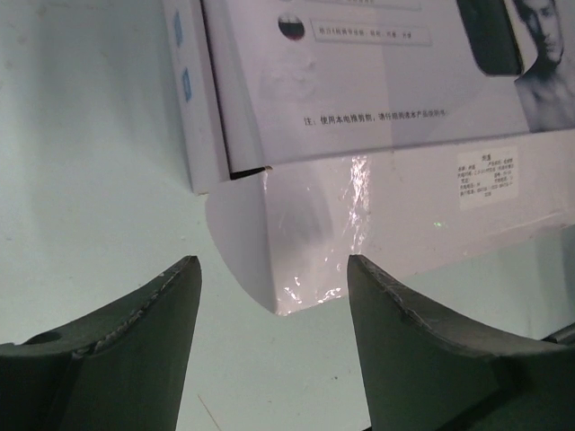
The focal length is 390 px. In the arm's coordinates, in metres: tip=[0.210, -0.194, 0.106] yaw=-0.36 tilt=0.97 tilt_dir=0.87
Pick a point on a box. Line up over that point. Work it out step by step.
Box: pixel (399, 134)
Going straight down, the gripper lands at: (272, 265)
Error right in the image ≈ 0.061 m
Error up in the image ≈ 0.056 m
Image right, in the arm's axes = (cos(yaw), sin(yaw)) = (cos(-0.36), sin(-0.36)) = (0.936, -0.352)
Image up, in the arm's axes = (-sin(yaw), cos(yaw)) = (0.352, 0.936)
Move = error right × image right + error up × image up = 0.061 × (0.936, -0.352) + 0.056 × (0.352, 0.936) = (0.077, 0.031) m
New position = tip + move = (0.210, -0.194) + (0.077, 0.031) = (0.287, -0.163) m
Length of the move = √(0.077² + 0.031²) = 0.083 m
Lined up before the move (within 0.02 m)? 0.083 ≥ 0.02, so no
